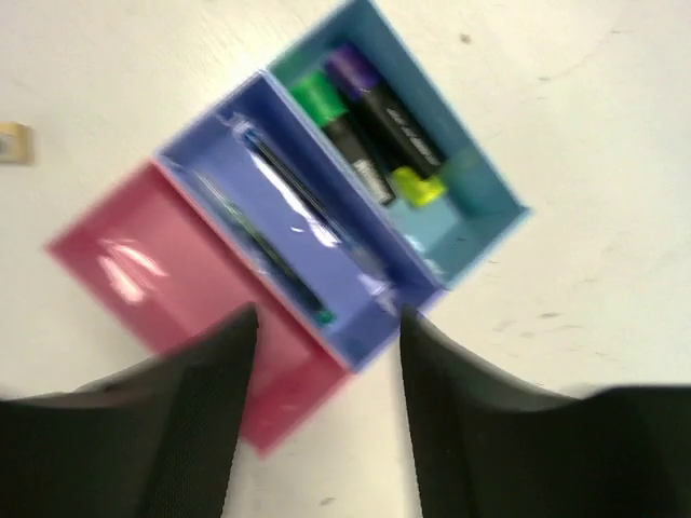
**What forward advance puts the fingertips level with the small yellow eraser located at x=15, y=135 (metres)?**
0.146 metres

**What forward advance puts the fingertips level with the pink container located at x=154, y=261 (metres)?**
0.103 metres

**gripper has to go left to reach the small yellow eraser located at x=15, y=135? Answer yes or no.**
yes

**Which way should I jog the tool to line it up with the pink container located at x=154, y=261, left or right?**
left

